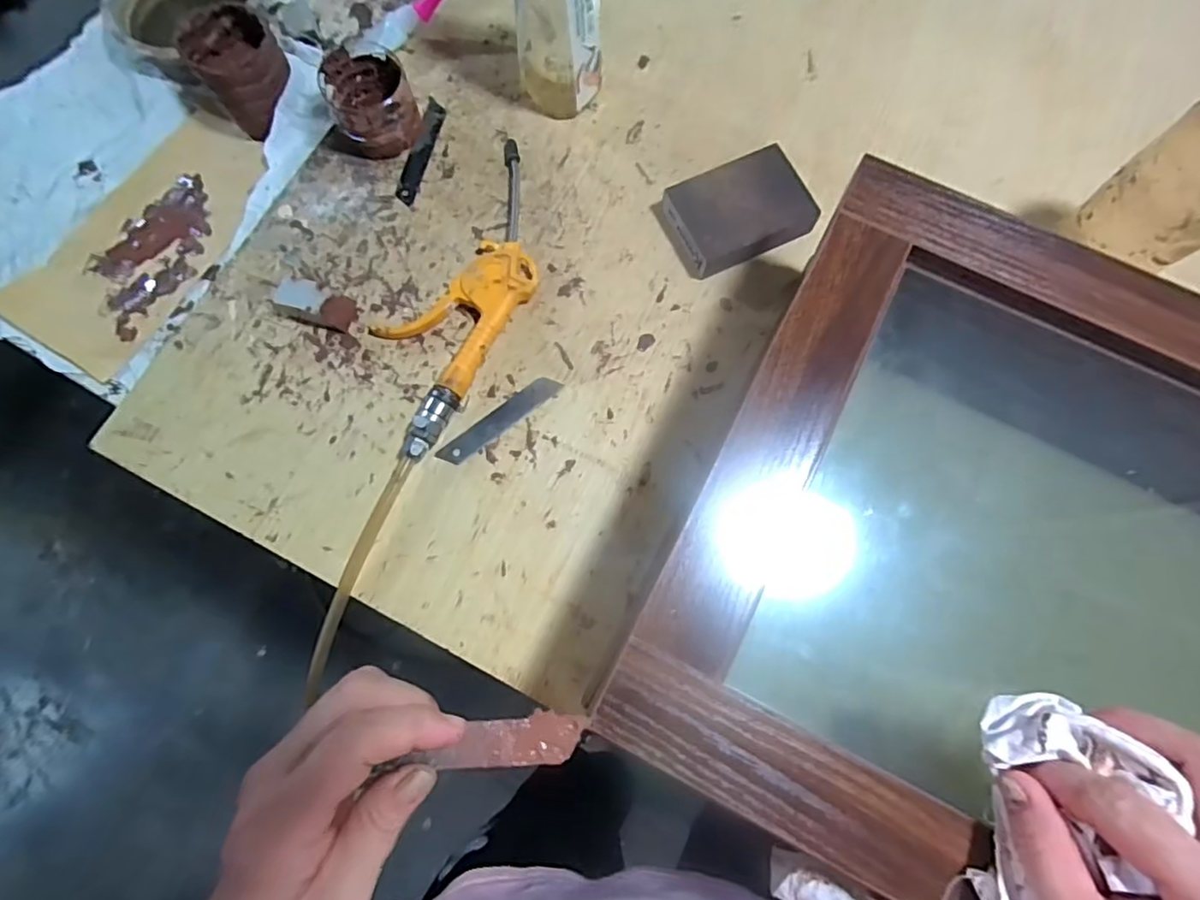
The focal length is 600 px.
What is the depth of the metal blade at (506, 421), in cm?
43.1
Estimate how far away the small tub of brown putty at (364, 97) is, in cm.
46.9
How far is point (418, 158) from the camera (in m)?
0.48
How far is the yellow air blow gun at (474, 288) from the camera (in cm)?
44.1
